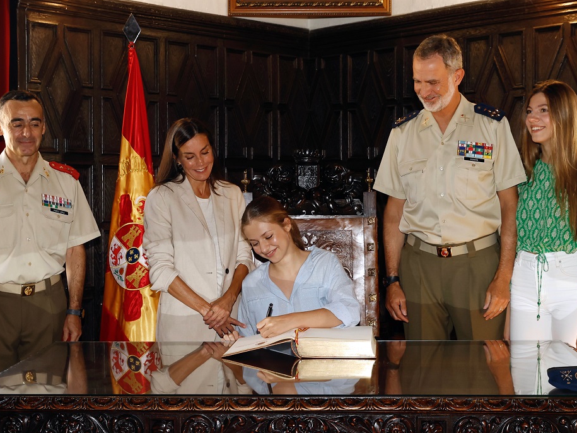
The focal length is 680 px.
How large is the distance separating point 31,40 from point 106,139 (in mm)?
783

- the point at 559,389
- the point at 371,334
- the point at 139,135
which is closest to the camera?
the point at 559,389

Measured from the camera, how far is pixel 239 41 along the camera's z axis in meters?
5.19

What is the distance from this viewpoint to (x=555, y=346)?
2.27 metres

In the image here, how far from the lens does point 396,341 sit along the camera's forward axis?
240 centimetres

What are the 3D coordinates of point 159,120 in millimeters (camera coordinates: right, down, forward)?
(-917, -686, 4832)

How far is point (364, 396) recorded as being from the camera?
1710 millimetres

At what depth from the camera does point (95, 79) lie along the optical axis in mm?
4595

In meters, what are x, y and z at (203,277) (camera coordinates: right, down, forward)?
(-0.37, 0.27, 2.98)

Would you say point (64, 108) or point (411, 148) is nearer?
point (411, 148)

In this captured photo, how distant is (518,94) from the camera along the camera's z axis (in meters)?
4.65

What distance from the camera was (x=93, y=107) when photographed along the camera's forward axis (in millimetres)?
4598

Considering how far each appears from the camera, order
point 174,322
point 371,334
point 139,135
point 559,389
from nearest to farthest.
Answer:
point 559,389 → point 371,334 → point 174,322 → point 139,135

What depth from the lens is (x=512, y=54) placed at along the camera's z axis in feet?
15.3

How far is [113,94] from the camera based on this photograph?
15.3ft

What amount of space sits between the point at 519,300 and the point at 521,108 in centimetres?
229

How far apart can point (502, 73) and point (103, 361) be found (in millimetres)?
3594

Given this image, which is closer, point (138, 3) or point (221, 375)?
point (221, 375)

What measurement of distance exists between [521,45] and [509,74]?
20 cm

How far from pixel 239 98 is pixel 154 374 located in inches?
137

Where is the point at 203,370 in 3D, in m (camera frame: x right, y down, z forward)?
(-0.25, 0.46, 2.02)

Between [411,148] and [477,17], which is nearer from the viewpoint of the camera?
[411,148]

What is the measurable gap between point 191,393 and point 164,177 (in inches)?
58.8
